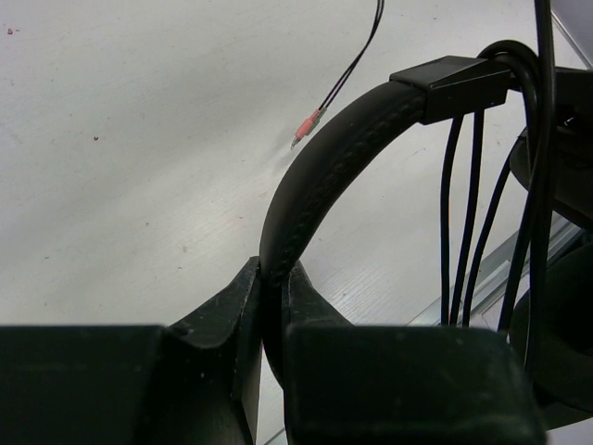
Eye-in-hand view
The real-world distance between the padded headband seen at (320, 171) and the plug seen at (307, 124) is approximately 33.7 cm.
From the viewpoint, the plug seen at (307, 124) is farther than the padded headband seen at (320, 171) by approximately 32.0 cm.
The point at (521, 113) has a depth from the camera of 50.7 cm.
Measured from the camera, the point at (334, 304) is 39.5 cm away.
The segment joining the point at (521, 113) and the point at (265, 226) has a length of 53.3 cm.
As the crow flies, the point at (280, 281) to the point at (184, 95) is 35.1 cm.
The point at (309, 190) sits 10.5 cm from the camera.
